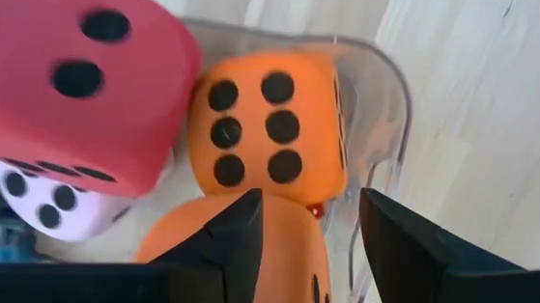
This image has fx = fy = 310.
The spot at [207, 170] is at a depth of 17.2 centimeters.
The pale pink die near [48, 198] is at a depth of 20.8 centimeters.
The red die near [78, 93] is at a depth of 12.6 centimeters.
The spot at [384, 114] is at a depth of 24.6 centimeters.
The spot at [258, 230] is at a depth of 9.0 centimeters.
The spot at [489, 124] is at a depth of 23.4 centimeters.
